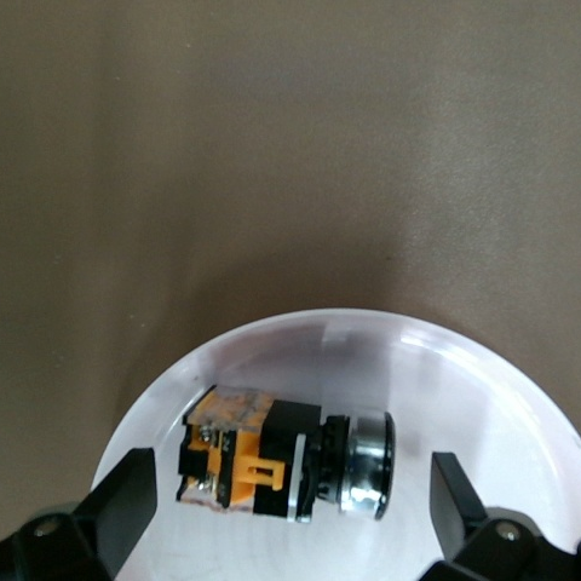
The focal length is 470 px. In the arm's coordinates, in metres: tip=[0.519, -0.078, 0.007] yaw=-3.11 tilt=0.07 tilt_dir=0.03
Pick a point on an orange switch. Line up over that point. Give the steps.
Orange switch: at (279, 467)
Spot straight below the gripper: (297, 462)
Error right in the image ≈ -0.004 m
Error up in the image ≈ 0.008 m
Image right, in the arm's axes = (cos(yaw), sin(yaw)) = (cos(-3.11), sin(-3.11)) = (-1.000, -0.032)
Image up, in the arm's axes = (-sin(yaw), cos(yaw)) = (0.032, -1.000)
Move = error right × image right + error up × image up = -0.004 × (-1.000, -0.032) + 0.008 × (0.032, -1.000) = (0.004, -0.008) m
Target = tip + move = (0.519, -0.078) + (0.004, -0.008) = (0.523, -0.086) m
Distance to move = √(0.004² + (-0.008)²) = 0.009 m
Lined up to begin with (within 0.02 m)? 0.009 < 0.02, so yes
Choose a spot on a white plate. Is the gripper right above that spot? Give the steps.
White plate: at (483, 400)
Spot straight below the gripper: (297, 462)
Error right in the image ≈ 0.065 m
Error up in the image ≈ 0.021 m
Image right, in the arm's axes = (cos(yaw), sin(yaw)) = (cos(-3.11), sin(-3.11)) = (-1.000, -0.032)
Image up, in the arm's axes = (-sin(yaw), cos(yaw)) = (0.032, -1.000)
Move = error right × image right + error up × image up = 0.065 × (-1.000, -0.032) + 0.021 × (0.032, -1.000) = (-0.064, -0.023) m
Target = tip + move = (0.519, -0.078) + (-0.064, -0.023) = (0.455, -0.101) m
Distance to move = √((-0.064)² + (-0.023)²) = 0.068 m
Lined up (within 0.02 m)? 0.068 ≥ 0.02, so no
